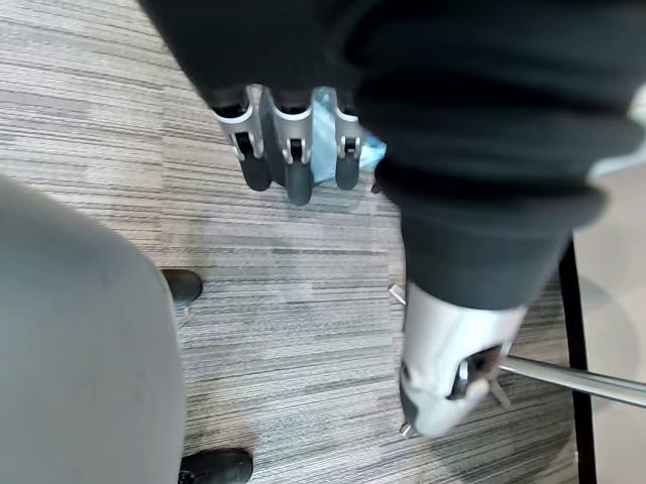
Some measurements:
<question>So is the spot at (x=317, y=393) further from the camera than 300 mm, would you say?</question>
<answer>yes</answer>
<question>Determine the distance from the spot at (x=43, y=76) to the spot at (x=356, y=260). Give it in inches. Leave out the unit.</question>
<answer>25.0</answer>
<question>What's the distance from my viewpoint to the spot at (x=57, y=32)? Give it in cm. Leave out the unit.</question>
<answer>50.0</answer>
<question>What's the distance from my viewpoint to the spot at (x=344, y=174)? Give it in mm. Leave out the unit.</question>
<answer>163</answer>
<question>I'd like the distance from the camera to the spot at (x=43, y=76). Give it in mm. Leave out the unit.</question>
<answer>486</answer>
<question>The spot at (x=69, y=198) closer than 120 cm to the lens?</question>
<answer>yes</answer>
